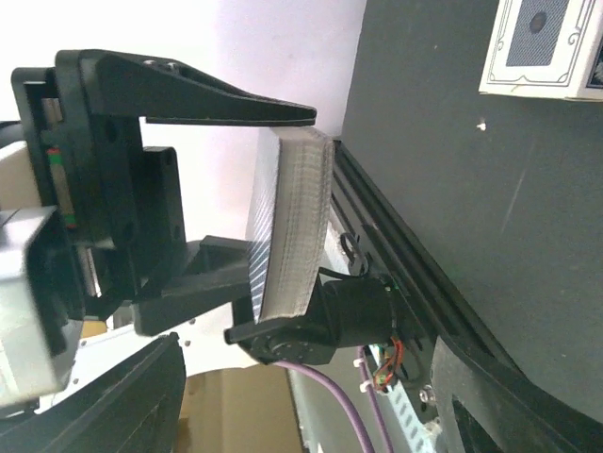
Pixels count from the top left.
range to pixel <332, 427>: 566 millimetres
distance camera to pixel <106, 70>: 116 millimetres
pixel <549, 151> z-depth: 195 millimetres
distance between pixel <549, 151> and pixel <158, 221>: 205 millimetres
